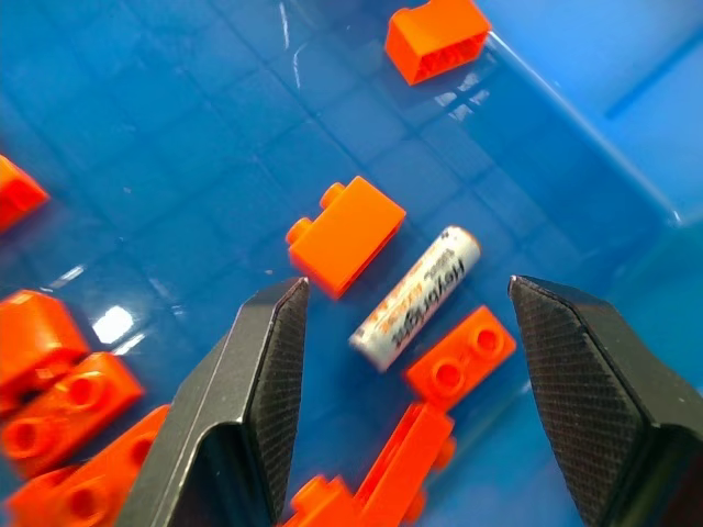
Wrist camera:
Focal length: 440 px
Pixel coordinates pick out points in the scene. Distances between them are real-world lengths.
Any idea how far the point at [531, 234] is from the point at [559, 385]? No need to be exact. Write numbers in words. Nine centimetres.
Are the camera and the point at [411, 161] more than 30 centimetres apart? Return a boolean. False
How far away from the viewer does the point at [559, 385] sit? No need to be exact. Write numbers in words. Eight centimetres.
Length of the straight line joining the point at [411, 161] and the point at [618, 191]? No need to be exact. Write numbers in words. Eight centimetres.
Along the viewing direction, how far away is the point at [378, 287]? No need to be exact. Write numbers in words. Fifteen centimetres.
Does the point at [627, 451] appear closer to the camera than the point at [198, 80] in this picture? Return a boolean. True
